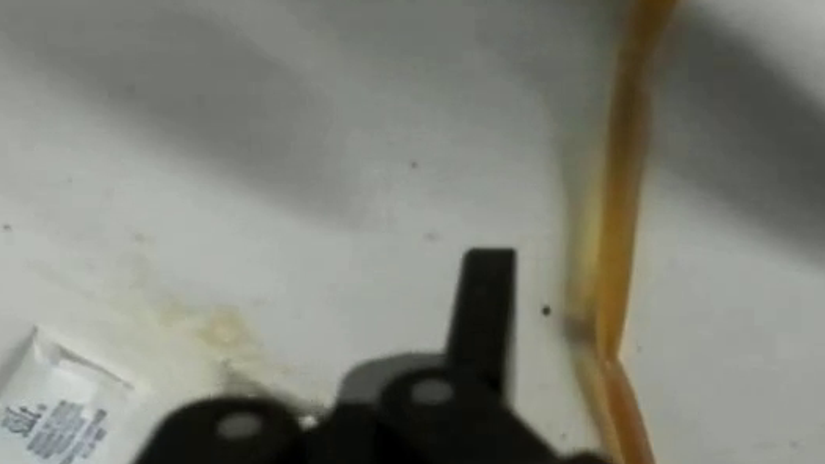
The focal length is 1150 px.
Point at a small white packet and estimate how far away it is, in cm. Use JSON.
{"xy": [44, 412], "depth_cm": 22.5}
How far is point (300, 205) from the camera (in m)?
0.192
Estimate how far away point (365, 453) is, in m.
0.117
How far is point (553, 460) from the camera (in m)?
0.101
